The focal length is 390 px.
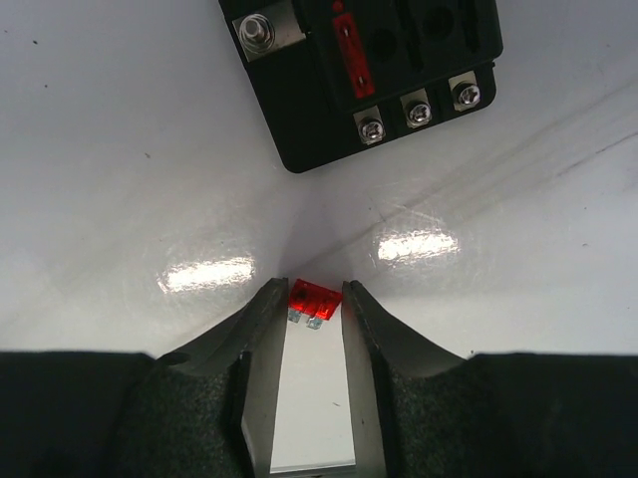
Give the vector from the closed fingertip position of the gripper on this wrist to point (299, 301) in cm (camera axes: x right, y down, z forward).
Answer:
(-0.3, 0.5, -0.1)

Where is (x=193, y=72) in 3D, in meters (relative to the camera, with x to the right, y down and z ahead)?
(-0.040, -0.053, 0.121)

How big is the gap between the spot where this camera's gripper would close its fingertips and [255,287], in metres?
0.020

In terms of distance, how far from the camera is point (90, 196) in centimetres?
13.7

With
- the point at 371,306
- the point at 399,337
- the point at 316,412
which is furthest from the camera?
the point at 316,412

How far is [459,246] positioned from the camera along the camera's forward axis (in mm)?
146

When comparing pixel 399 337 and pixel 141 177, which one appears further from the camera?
pixel 141 177

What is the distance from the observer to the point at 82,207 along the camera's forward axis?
13.9 centimetres

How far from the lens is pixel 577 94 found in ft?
0.410

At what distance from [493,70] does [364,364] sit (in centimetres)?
10.0

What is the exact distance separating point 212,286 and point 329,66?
92 millimetres

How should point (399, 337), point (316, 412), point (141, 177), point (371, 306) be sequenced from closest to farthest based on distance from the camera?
point (399, 337)
point (371, 306)
point (141, 177)
point (316, 412)

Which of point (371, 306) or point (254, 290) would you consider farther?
point (254, 290)

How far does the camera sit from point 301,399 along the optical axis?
175 millimetres

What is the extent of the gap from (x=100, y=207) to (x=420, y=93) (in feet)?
0.379

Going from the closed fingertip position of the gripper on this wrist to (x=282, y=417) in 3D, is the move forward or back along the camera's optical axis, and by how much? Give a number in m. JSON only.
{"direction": "forward", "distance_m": 0.031}

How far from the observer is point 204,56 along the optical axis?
120 millimetres

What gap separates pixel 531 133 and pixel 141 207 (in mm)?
137

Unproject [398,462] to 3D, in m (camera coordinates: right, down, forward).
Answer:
(0.012, 0.036, 0.062)

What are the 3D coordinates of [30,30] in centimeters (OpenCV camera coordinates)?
(-8.7, -6.3, 11.7)

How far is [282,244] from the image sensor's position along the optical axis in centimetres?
14.5

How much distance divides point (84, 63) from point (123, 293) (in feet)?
0.271

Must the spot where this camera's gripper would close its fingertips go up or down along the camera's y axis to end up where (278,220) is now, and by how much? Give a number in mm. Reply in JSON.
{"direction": "up", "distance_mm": 25}

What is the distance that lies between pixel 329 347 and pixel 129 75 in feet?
0.403

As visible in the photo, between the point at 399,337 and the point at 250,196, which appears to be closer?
the point at 399,337

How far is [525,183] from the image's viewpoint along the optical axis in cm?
13.7

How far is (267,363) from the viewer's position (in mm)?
95
